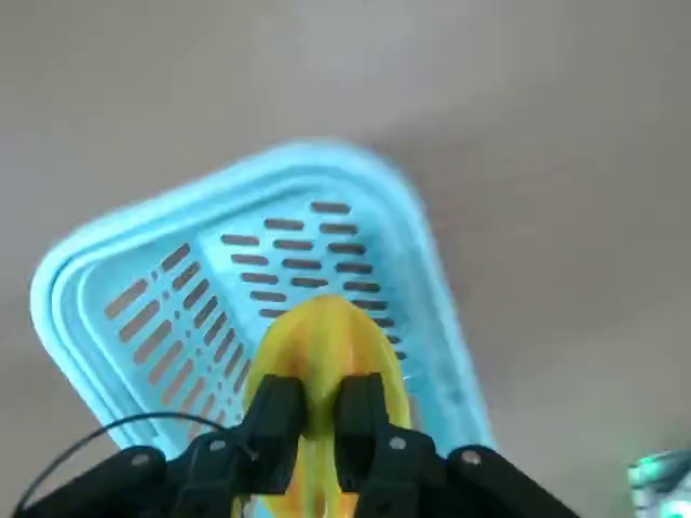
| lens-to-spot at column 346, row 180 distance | 8.0 inches |
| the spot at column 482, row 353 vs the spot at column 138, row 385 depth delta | 6.5 inches |
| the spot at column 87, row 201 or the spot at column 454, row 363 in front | the spot at column 454, row 363 |
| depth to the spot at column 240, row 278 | 16.4 inches |
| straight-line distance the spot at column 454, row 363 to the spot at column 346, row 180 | 4.8 inches |
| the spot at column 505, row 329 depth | 17.3 inches |
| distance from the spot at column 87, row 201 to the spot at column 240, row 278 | 6.4 inches |
